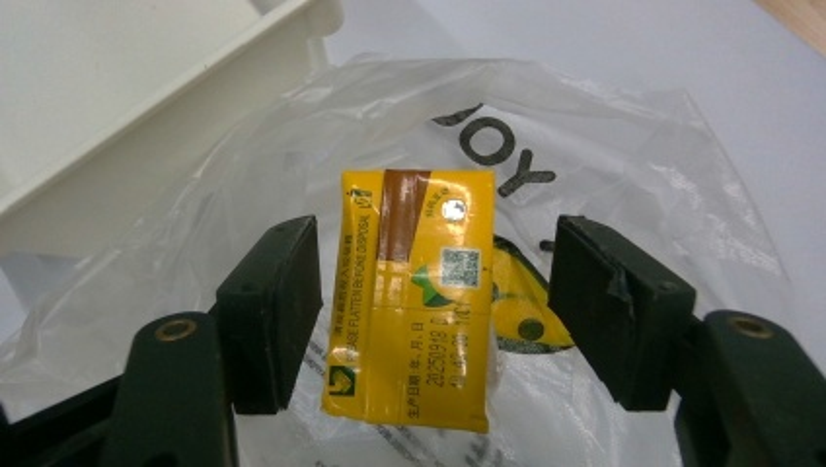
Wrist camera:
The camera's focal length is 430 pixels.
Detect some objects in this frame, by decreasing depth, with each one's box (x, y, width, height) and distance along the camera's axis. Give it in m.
clear plastic bag: [0, 60, 791, 407]; 0.170 m
white plastic tray: [0, 0, 341, 257]; 0.163 m
yellow box: [321, 171, 174, 261]; 0.101 m

